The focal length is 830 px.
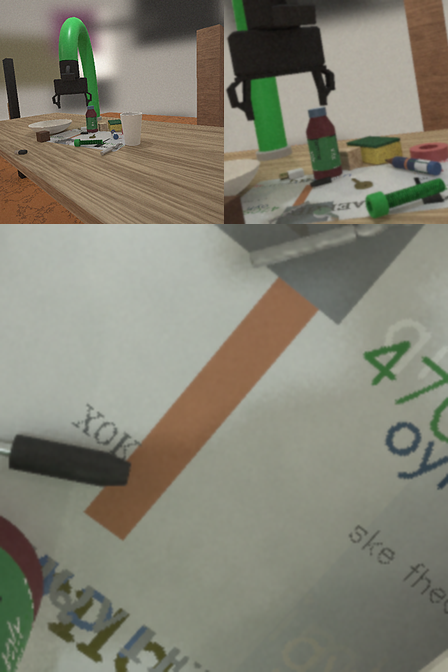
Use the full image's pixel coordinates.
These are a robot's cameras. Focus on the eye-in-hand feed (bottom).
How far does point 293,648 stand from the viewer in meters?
0.253

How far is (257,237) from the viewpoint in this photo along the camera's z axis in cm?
21.3

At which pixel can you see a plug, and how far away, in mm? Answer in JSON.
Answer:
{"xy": [57, 460], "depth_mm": 222}

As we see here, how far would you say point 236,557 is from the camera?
9.57 inches

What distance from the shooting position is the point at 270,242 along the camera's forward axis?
21.3 centimetres

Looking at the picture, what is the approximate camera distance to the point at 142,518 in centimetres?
23.8

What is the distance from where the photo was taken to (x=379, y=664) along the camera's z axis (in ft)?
0.838
